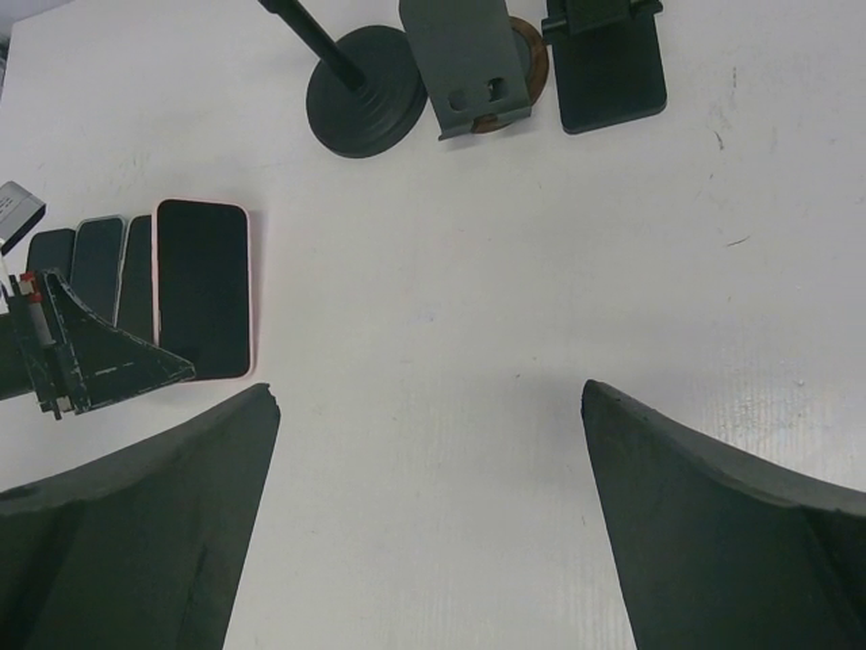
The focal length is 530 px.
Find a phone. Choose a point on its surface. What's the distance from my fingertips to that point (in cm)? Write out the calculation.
Where the fingertips would meet: pixel (429, 394), depth ~ 14.9 cm
Phone: pixel (203, 290), depth ~ 44.0 cm
Ahead = object depth - fingertip depth = 44.0 - 14.9 = 29.1 cm
Right of the fingertips ~ -19.2 cm
Down from the fingertips ~ -5.3 cm
Distance = sqrt(ahead**2 + right**2 + down**2) = sqrt(29.1**2 + (-19.2)**2 + (-5.3)**2) = 35.3 cm
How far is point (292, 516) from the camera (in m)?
0.415
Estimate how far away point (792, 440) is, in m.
0.299
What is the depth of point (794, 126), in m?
0.321
